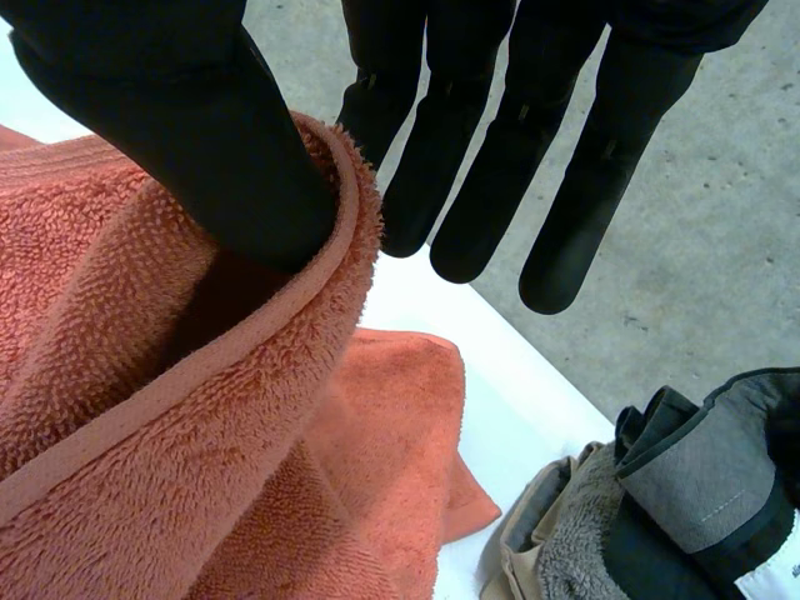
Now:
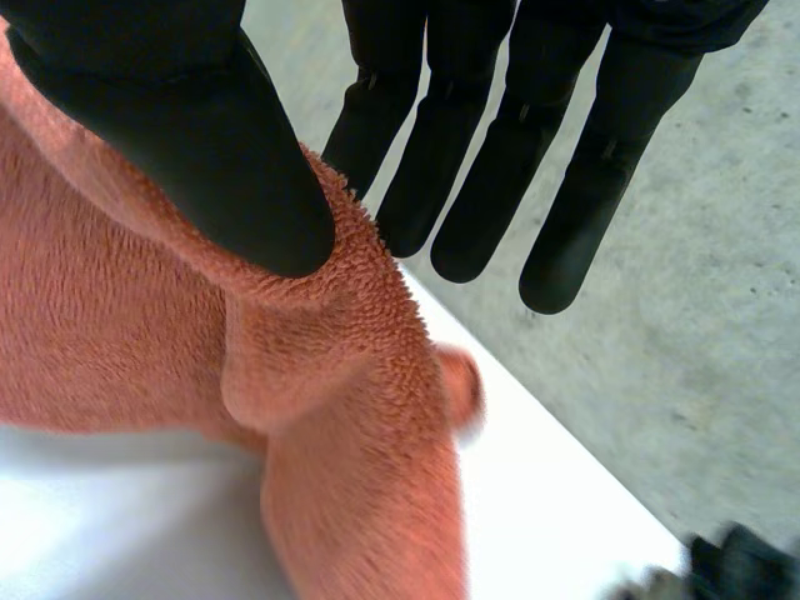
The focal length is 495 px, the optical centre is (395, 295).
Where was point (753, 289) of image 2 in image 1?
[706, 184]
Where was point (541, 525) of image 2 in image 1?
[485, 412]
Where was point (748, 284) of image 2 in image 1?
[701, 179]
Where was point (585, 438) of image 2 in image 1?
[541, 344]
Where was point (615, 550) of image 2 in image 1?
[560, 440]
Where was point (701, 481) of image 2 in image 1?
[652, 381]
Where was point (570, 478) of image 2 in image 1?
[521, 377]
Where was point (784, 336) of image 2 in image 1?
[735, 231]
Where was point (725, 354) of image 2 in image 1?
[678, 252]
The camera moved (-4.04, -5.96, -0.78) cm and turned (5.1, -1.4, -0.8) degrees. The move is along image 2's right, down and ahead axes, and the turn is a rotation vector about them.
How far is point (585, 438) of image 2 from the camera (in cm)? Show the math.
In image 1: (541, 344)
Lens distortion: small
With the camera's turn undone = (541, 344) rotated by (-5.1, 1.4, 0.8) degrees = (555, 392)
Shift in y = 392 - 438 = -46 px
Pixels from centre = 392 - 295 = 97 px
Depth = (focal length × move down - pixels from centre × move ahead) / shift = (495 × (-5.96) - 97 × (-0.78)) / (-46) = (-2950.2 - (-75.66)) / (-46) = -2874.54 / (-46) = 62.5 cm
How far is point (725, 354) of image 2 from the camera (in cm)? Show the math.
In image 1: (678, 252)
Lens distortion: small
With the camera's turn undone = (678, 252) rotated by (-5.1, 1.4, 0.8) degrees = (694, 300)
Shift in y = 300 - 354 = -54 px
Pixels from centre = 300 - 295 = 5 px
Depth = (focal length × move down - pixels from centre × move ahead) / shift = (495 × (-5.96) - 5 × (-0.78)) / (-54) = (-2950.2 - (-3.9)) / (-54) = -2946.3 / (-54) = 54.6 cm
